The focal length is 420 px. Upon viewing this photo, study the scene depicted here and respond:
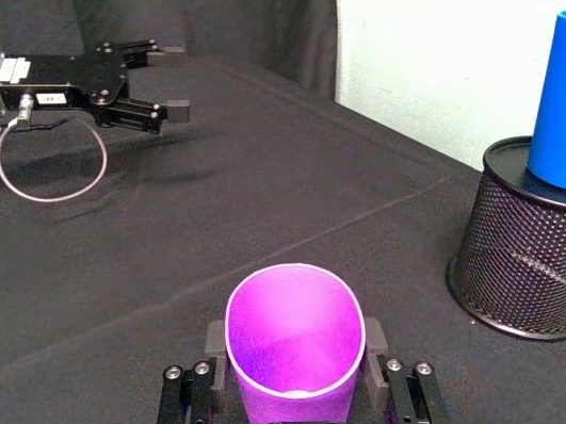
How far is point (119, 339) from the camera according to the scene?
10.35 inches

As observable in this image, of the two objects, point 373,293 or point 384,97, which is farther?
point 384,97

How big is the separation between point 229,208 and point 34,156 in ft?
0.84

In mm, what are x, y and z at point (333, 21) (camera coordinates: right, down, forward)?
(112, -428, 935)

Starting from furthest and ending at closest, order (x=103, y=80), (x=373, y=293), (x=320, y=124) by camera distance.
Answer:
(x=320, y=124), (x=103, y=80), (x=373, y=293)

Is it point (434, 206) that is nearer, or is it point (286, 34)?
point (434, 206)

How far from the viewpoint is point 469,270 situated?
0.913 feet

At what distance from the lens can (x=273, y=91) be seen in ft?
2.12

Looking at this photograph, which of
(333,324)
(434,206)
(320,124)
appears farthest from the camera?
(320,124)

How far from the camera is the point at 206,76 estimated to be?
2.342 feet

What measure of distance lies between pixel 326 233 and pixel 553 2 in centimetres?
50.1

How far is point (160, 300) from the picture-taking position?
0.29 meters

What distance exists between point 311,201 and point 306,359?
22.2 centimetres

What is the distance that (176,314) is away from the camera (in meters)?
0.28

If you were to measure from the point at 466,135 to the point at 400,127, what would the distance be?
16.5 cm

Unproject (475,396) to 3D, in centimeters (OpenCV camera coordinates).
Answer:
(10.5, 10.1, 23.5)

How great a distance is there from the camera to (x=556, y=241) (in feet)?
0.74

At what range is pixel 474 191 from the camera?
15.99 inches

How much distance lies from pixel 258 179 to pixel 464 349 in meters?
0.24

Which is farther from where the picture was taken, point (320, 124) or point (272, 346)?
point (320, 124)

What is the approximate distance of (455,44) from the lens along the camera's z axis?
0.72m

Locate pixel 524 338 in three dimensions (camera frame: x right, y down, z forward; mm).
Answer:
(148, 78, 265)

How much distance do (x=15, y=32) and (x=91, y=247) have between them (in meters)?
0.53
